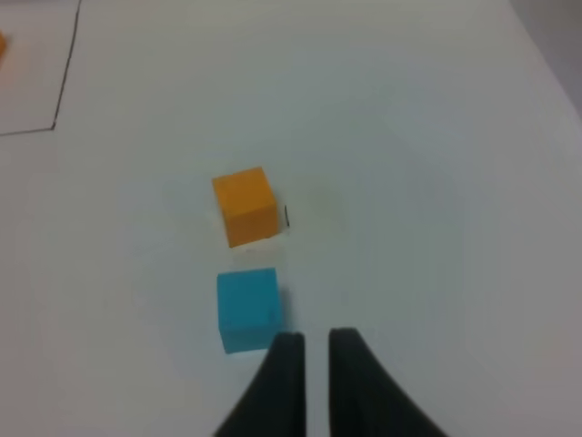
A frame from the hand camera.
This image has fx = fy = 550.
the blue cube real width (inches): 1.6
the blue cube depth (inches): 13.8
